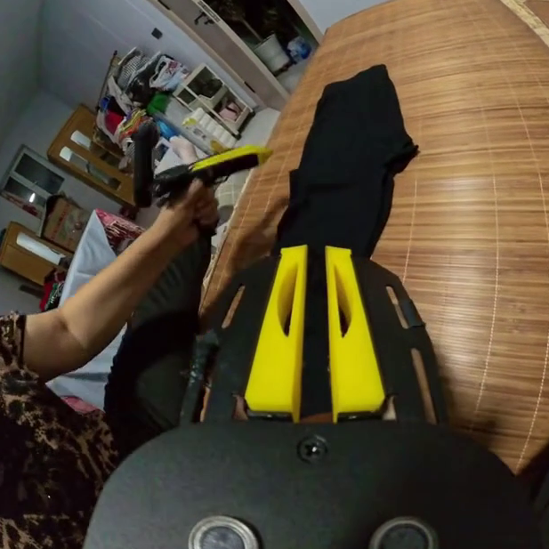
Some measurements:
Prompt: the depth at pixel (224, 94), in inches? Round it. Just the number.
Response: 135

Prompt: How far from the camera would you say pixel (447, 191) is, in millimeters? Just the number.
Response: 479

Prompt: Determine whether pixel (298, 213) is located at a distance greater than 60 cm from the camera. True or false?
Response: true

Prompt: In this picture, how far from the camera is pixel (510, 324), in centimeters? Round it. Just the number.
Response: 32

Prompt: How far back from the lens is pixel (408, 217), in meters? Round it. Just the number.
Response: 0.53

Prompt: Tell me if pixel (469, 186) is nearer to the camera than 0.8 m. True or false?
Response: true

